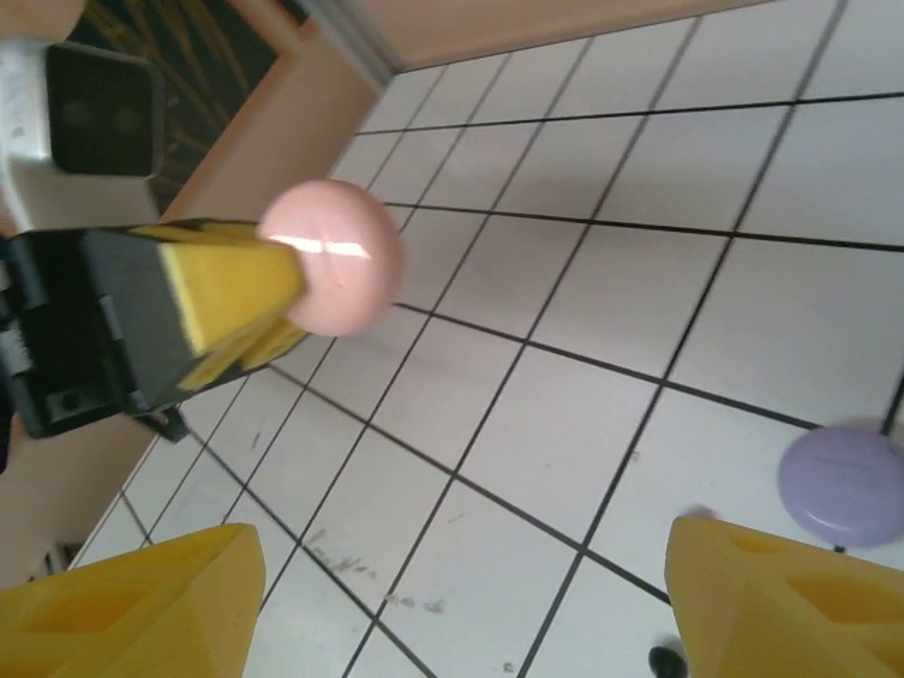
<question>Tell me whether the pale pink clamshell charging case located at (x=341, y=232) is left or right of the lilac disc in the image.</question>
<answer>left</answer>
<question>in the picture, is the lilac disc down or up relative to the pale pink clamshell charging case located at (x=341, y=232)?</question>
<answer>down</answer>
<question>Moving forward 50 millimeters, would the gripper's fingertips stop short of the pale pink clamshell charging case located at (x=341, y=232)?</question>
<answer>yes</answer>
